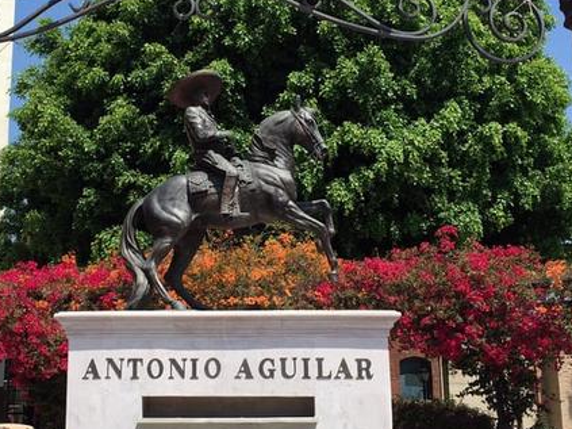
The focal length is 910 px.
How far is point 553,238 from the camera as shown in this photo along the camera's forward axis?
1033 inches

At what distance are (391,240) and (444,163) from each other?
255 centimetres

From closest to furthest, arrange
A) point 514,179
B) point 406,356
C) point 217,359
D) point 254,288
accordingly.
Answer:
1. point 217,359
2. point 254,288
3. point 514,179
4. point 406,356

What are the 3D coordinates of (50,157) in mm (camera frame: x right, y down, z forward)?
(-6448, -1554, 24673)

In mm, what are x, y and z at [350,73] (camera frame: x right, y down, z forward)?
(1623, -3530, 22974)

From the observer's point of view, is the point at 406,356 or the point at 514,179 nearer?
the point at 514,179

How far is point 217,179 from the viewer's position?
10362mm

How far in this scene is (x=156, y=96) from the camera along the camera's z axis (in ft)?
80.0

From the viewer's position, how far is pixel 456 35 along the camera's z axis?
2414 centimetres

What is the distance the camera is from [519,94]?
25091mm

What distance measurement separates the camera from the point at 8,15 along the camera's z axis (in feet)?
113

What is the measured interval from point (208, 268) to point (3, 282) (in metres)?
5.16

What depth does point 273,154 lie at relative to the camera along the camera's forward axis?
10637mm

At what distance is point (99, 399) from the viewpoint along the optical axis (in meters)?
9.17

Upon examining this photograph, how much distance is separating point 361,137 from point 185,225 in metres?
12.8

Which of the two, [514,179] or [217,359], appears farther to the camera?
[514,179]

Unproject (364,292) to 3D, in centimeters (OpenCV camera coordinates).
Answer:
(170, 171, 2016)

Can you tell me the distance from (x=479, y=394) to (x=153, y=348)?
1537 cm

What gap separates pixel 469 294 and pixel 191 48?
10.2m

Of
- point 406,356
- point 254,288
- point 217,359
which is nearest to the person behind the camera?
point 217,359

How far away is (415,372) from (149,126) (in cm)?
1322

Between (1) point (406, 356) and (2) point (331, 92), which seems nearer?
(2) point (331, 92)

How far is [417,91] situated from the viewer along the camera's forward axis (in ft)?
78.7
